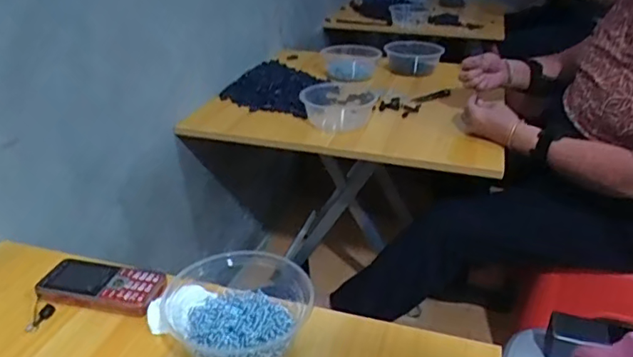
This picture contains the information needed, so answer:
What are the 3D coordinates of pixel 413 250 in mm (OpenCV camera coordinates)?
(208, 155, 1154)

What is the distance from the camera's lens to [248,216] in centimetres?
141.0

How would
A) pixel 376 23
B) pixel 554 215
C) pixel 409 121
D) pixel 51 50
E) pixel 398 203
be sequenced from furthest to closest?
pixel 376 23 → pixel 398 203 → pixel 409 121 → pixel 554 215 → pixel 51 50

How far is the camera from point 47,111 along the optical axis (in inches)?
28.29

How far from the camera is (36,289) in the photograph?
57.3cm

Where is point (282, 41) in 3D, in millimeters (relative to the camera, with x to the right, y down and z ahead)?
(-96, -385, 1516)

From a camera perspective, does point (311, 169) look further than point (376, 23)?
No

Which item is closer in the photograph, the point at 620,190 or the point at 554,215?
the point at 620,190

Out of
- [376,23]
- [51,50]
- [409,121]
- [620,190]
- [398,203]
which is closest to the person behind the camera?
[51,50]

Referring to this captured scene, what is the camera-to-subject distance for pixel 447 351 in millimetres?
523

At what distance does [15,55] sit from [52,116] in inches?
3.94

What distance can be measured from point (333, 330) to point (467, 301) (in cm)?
84.9

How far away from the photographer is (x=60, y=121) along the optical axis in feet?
2.434

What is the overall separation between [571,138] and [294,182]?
3.087 ft

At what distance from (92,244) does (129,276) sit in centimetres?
28.0

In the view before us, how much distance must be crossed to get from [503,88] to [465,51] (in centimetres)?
88.7

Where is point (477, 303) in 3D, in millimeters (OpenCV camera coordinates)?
(390, 303, 1301)

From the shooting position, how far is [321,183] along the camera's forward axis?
163.5 centimetres

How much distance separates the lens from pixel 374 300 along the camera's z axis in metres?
1.319

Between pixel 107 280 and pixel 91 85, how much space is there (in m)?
0.357

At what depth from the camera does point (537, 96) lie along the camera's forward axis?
3.775ft

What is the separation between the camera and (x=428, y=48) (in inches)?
51.78
